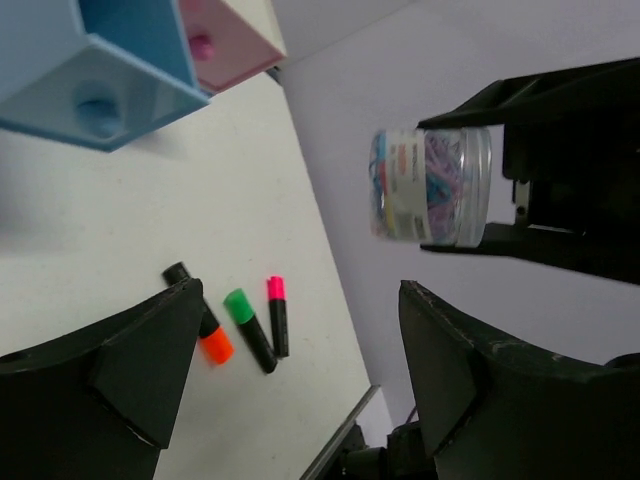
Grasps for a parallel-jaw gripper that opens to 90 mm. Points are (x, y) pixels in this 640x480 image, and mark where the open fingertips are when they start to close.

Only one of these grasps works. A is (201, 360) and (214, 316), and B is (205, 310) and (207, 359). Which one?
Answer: A

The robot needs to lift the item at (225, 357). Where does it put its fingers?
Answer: [[194, 302], [224, 371]]

